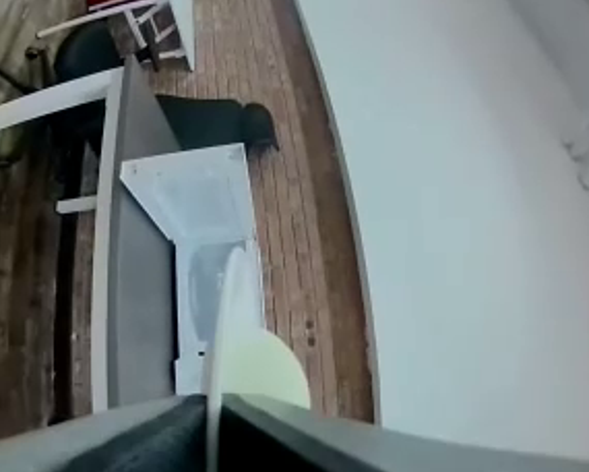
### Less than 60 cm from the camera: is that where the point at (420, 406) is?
No.

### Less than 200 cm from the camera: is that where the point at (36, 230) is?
Yes.

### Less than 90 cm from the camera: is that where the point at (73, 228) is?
No.

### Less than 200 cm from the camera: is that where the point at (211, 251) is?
Yes.

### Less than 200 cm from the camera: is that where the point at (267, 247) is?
Yes.

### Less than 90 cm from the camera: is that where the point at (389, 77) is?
No.

